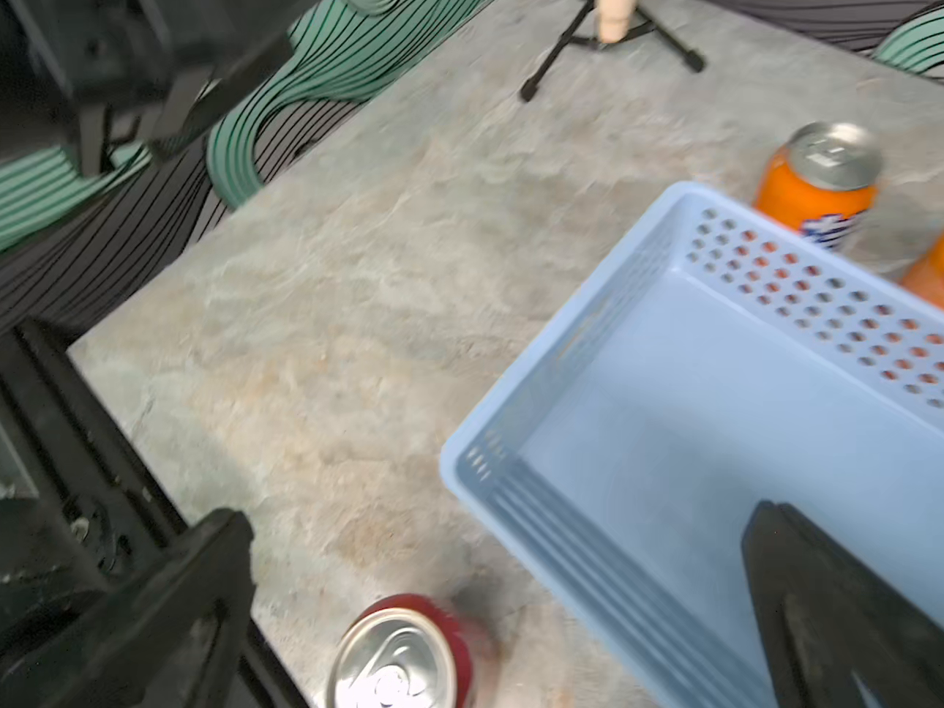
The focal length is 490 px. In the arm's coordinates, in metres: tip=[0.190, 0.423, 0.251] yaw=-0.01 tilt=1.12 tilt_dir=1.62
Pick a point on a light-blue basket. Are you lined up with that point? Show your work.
Light-blue basket: at (918, 355)
Where the gripper would land, going straight down: (535, 688)
Error right in the image ~ 0.242 m
Error up in the image ~ 0.156 m
Image right, in the arm's axes = (cos(yaw), sin(yaw)) = (cos(-0.01), sin(-0.01)) = (1.000, -0.010)
Image up, in the arm's axes = (-sin(yaw), cos(yaw)) = (0.010, 1.000)
Move = error right * image right + error up * image up = 0.242 * (1.000, -0.010) + 0.156 * (0.010, 1.000) = (0.244, 0.154) m
New position = tip + move = (0.190, 0.423) + (0.244, 0.154) = (0.434, 0.577) m
Length of the move = sqrt(0.244**2 + 0.154**2) = 0.289 m
Lined up (within 0.02 m)? 0.289 >= 0.02, so no
